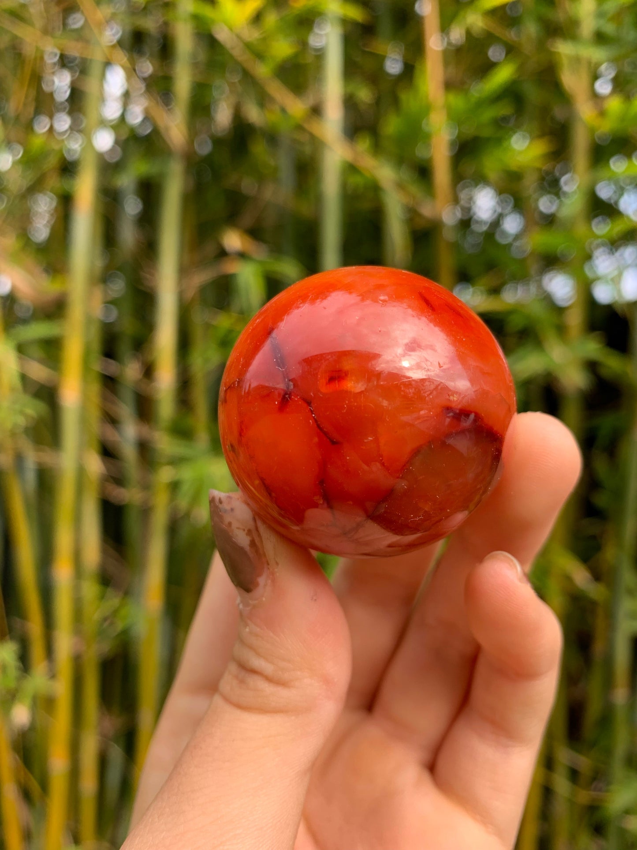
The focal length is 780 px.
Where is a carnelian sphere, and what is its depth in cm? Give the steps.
Position in the image: (364, 411)
Endpoints: (237, 483), (494, 340)
Apparent size = √((494 − 237)² + (483 − 340)²) = 294 px
True size ≈ 5.0 cm
Distance from the camera = focal length × true size / apparent size = 780 × 5.0 / 294 = 13.3 cm
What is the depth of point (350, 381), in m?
0.128
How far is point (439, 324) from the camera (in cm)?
13.3
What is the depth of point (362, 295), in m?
0.133
